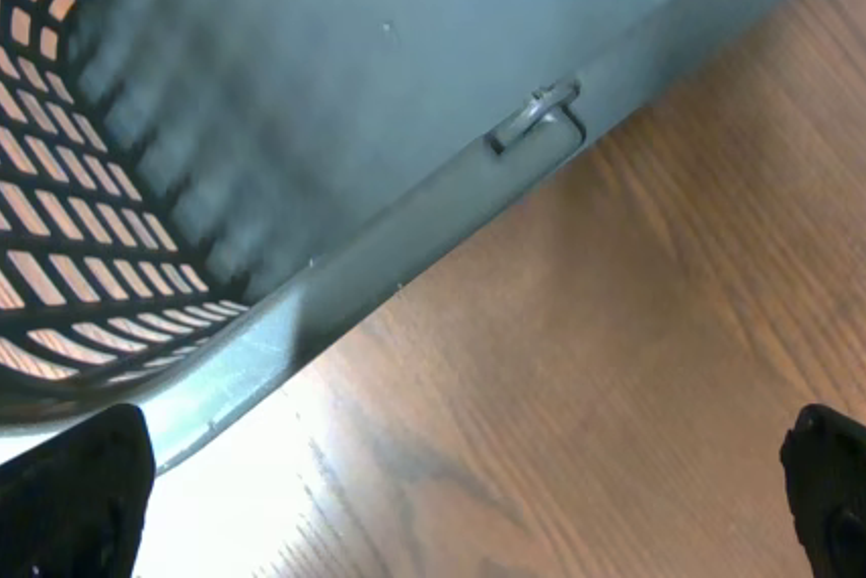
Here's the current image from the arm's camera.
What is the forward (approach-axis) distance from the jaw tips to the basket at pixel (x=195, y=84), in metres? It's 0.328 m.
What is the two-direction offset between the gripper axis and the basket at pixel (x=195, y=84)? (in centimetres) The sideways and vertical offset from the gripper's axis to the basket at pixel (x=195, y=84) is 16.5 cm to the left and 3.4 cm down.
